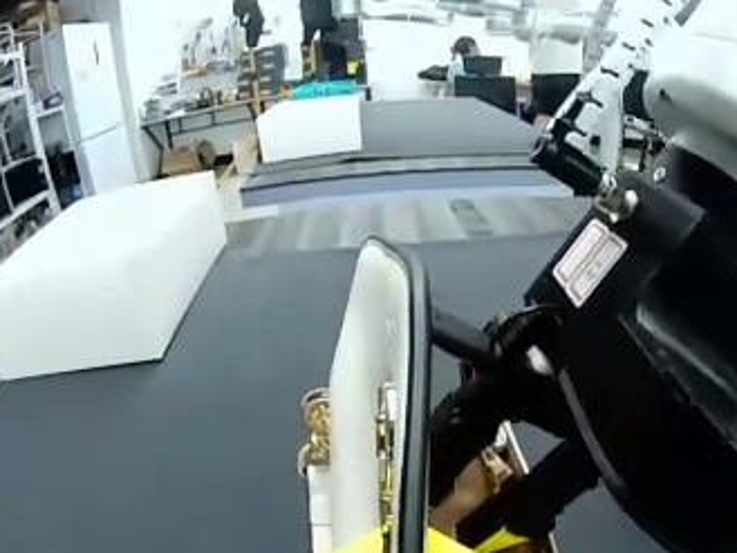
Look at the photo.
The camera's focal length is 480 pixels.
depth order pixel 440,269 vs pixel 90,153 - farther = pixel 90,153
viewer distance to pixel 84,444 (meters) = 0.437
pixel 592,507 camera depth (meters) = 0.315
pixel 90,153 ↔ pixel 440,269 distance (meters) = 4.285
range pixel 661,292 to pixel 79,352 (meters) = 0.649
